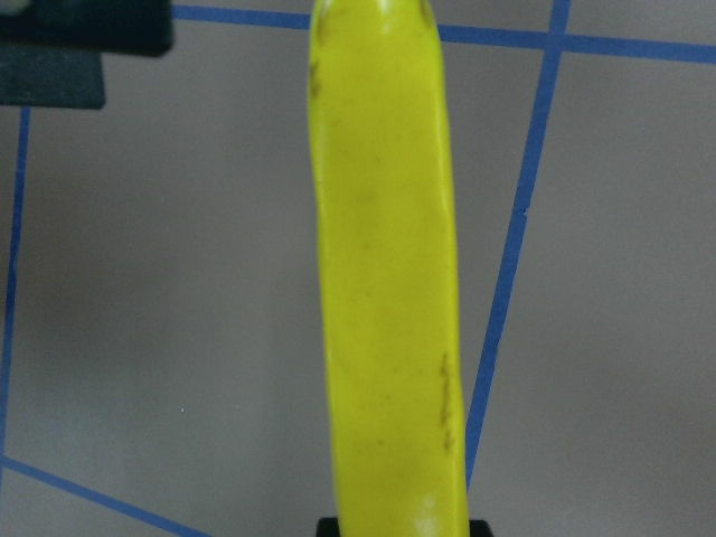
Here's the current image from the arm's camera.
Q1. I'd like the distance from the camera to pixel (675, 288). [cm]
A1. The camera is 30.5 cm from pixel (675, 288).

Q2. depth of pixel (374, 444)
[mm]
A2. I'd estimate 126 mm.

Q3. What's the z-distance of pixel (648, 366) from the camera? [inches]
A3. Depth: 12.3 in.

